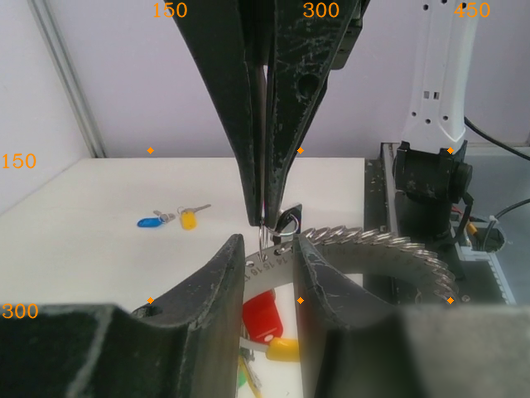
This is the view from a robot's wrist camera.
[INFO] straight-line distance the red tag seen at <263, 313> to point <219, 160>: 64.4 cm.
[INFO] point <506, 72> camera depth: 64.8 cm.
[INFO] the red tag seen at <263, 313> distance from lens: 20.4 cm.
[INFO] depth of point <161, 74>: 81.7 cm.
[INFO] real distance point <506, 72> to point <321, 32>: 71.8 cm.
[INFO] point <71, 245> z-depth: 60.3 cm.
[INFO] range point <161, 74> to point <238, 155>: 75.6 cm.
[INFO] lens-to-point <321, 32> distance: 10.5 cm.
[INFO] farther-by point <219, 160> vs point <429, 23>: 46.7 cm.
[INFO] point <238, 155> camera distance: 14.5 cm.
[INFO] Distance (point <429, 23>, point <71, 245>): 60.6 cm.
